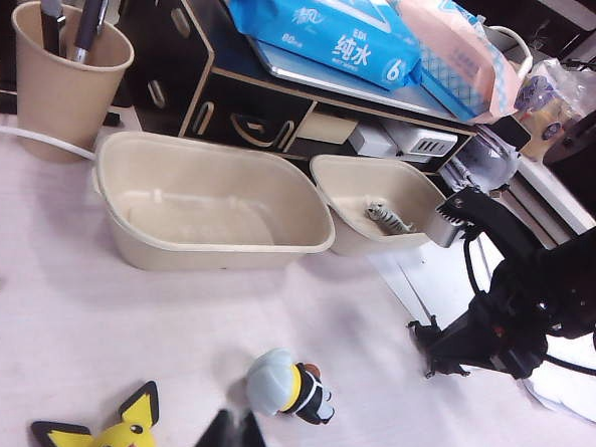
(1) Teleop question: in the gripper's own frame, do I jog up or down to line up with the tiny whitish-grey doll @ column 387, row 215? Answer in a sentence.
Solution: To aim directly at the tiny whitish-grey doll @ column 387, row 215, the end effector must shift, in its own frame, down.
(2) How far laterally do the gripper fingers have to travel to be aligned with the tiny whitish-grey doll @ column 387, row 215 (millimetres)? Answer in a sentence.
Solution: Compared with the fingertips, the tiny whitish-grey doll @ column 387, row 215 sits off to the side by 121 mm to the right.
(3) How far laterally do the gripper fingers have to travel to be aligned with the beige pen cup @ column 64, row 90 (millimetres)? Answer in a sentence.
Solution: Compared with the fingertips, the beige pen cup @ column 64, row 90 sits off to the side by 136 mm to the left.
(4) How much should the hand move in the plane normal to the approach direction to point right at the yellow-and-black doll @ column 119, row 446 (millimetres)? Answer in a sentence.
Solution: To line the gripper up with the yellow-and-black doll @ column 119, row 446 in its own frame, it should move 68 mm to the left and 109 mm down.
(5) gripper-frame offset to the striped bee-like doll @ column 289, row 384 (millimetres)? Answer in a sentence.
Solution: In the gripper frame, the offset from the fingertips to the striped bee-like doll @ column 289, row 384 is 12 mm to the right, 129 mm down and 134 mm forward.
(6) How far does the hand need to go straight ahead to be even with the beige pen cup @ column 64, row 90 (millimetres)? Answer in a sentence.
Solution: Looking down the gripper's axis, the fingertips are behind the beige pen cup @ column 64, row 90 by 245 mm.
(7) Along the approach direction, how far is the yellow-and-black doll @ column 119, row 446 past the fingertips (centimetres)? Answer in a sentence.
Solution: Only counting the approach direction, the yellow-and-black doll @ column 119, row 446 is forward of the fingertip plane by 7.7 cm.
